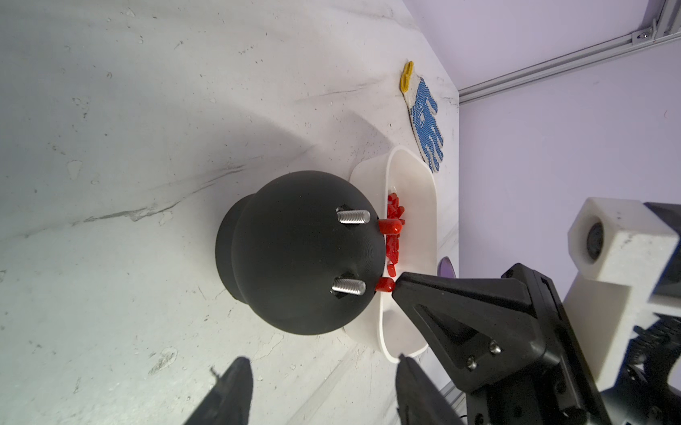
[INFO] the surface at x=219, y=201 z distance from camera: 8.8 inches.
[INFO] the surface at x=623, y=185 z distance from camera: 24.1 inches.
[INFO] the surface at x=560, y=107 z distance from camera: 27.6 inches.
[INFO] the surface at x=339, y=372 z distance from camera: 13.0 inches.
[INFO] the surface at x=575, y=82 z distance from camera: 27.1 inches.
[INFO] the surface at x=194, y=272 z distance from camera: 8.1 inches.
